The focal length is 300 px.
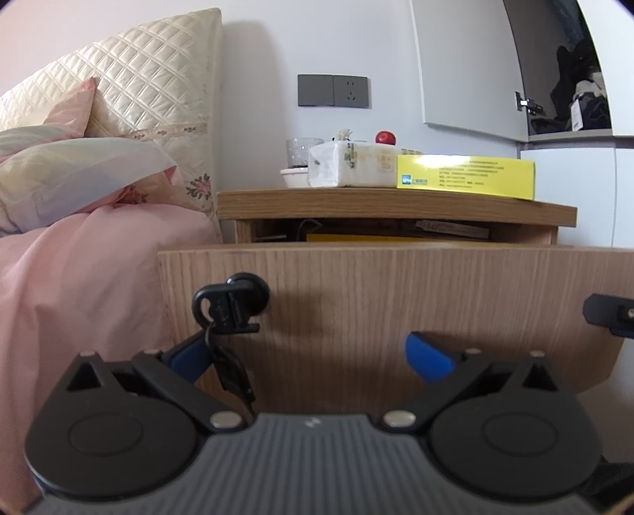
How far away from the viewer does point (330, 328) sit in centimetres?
14.4

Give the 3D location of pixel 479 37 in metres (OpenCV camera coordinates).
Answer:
(0.464, -0.634, 0.569)

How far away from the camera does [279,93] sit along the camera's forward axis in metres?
0.623

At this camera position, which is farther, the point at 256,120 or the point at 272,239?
the point at 256,120

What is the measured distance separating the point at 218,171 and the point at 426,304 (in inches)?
23.55

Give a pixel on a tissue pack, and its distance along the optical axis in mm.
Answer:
(350, 164), 325 mm

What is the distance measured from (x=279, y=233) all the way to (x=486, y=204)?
0.211m

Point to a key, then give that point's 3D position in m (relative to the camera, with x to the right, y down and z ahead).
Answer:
(228, 306), at (-0.040, 0.022, 0.127)

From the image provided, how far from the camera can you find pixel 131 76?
0.458 meters

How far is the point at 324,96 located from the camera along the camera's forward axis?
24.80 inches

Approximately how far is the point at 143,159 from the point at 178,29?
39.7cm

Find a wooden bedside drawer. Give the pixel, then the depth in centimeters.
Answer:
[397,302], 14.1 centimeters

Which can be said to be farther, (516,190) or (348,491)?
(516,190)

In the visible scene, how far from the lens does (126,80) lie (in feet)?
1.502

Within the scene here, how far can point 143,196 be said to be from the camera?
0.516 metres

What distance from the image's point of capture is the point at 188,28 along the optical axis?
46.4cm

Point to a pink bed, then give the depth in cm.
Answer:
[79,262], 17.8 cm

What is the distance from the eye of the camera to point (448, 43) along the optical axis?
1.900 feet

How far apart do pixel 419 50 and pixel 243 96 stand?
0.464m

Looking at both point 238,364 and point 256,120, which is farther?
point 256,120

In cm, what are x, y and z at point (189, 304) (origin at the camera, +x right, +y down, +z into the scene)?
(-6.6, 2.4, 14.2)
